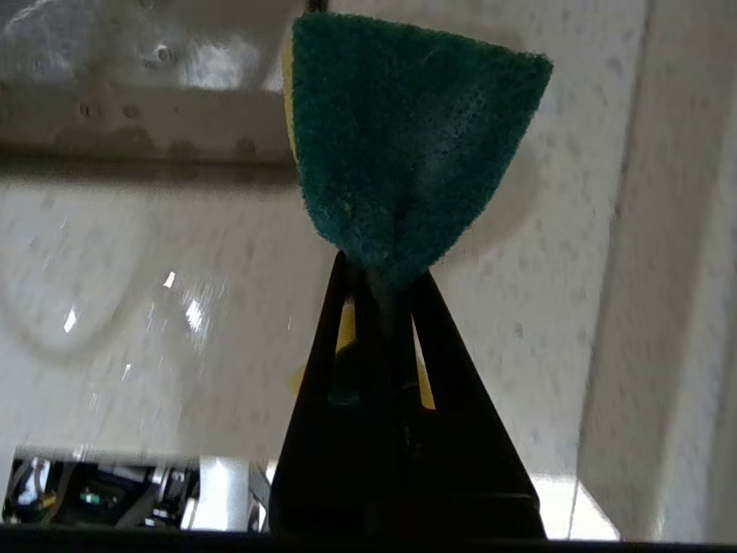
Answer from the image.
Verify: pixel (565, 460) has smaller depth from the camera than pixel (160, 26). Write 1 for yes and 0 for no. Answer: 1
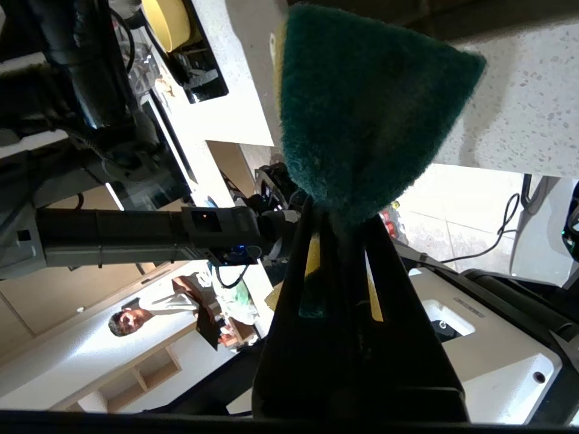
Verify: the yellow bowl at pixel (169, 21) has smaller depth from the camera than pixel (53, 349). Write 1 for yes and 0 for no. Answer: 1
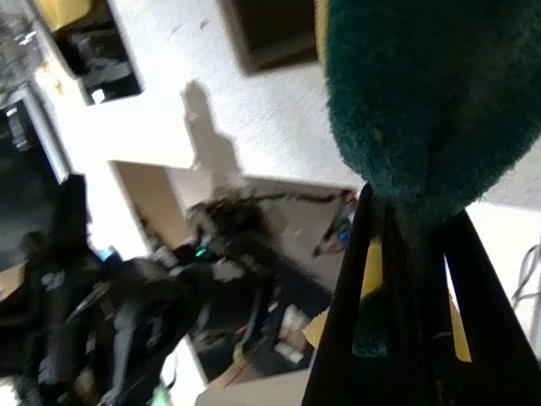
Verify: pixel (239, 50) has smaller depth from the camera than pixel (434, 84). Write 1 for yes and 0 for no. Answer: 0
